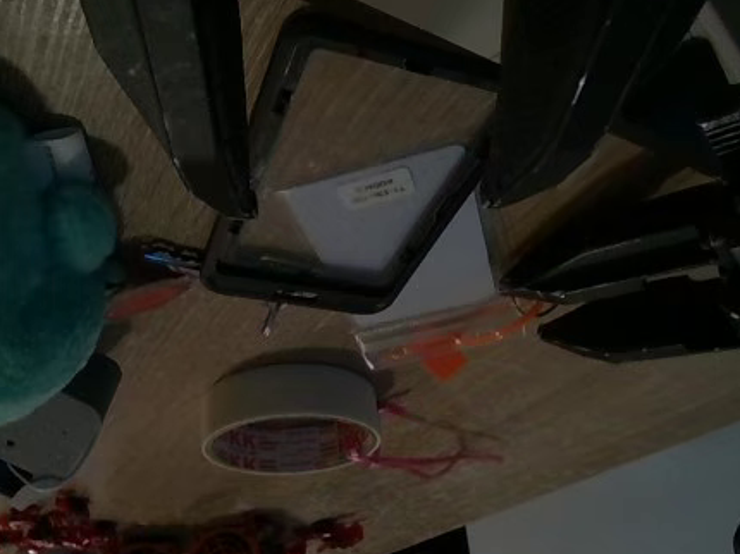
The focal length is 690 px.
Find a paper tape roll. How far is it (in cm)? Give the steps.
Pixel: (269, 415)
Edge pixels: (205, 418), (379, 418)
Size in the image = 379 − 205 = 174 px
Physical size ≈ 8.9 cm
Depth = focal length × physical size / size in the image = 690 × 8.9 / 174 = 35.3 cm
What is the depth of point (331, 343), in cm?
31.7
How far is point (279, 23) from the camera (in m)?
0.169
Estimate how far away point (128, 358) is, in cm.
31.4
